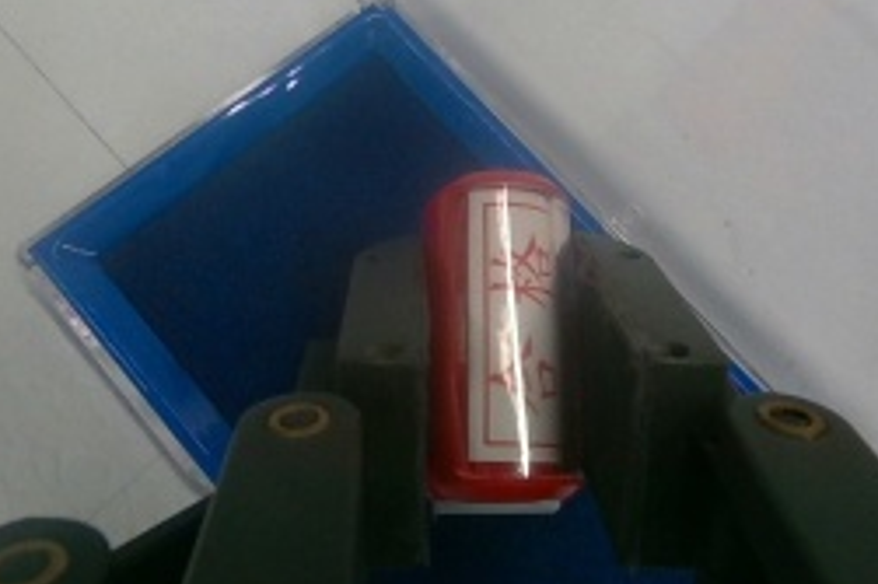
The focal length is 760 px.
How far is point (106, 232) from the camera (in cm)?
13.5
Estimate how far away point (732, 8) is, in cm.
18.0
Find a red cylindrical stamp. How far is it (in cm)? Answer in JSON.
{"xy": [498, 215], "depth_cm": 9.4}
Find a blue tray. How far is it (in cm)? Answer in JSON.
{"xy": [197, 264], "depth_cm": 13.6}
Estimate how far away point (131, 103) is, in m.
0.16
